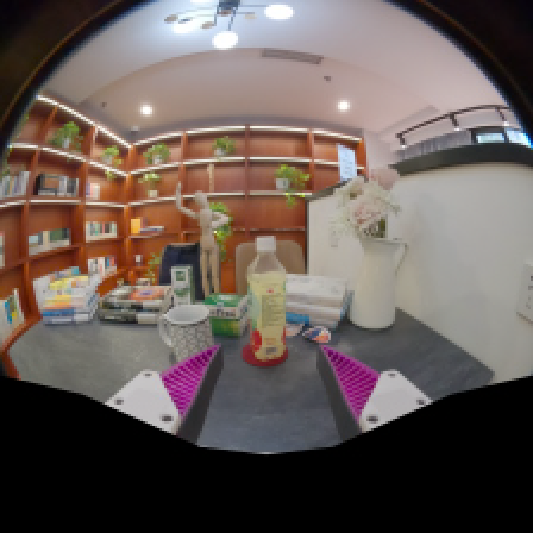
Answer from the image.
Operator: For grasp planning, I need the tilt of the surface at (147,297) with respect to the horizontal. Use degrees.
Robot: about 2°
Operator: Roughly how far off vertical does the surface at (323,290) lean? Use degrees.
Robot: about 87°
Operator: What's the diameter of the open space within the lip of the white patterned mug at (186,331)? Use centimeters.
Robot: about 7.0 centimetres
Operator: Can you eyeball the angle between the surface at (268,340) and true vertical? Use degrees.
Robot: about 1°
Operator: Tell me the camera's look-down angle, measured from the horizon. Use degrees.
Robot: about 12°
